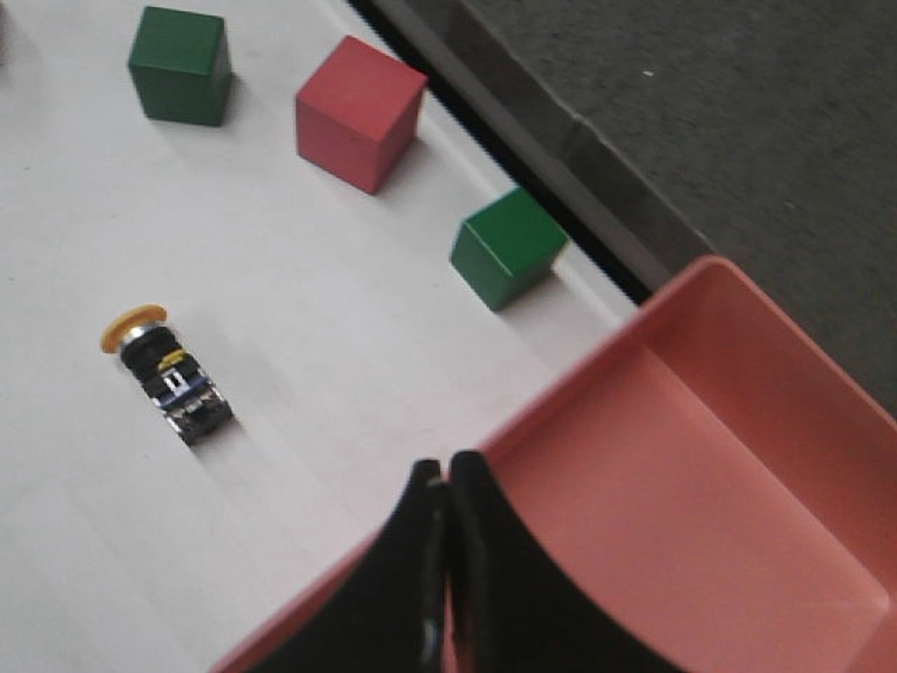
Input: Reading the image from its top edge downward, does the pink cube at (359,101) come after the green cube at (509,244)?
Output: no
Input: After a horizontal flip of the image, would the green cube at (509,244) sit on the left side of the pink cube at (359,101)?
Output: yes
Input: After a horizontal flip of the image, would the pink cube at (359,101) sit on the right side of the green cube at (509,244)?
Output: yes
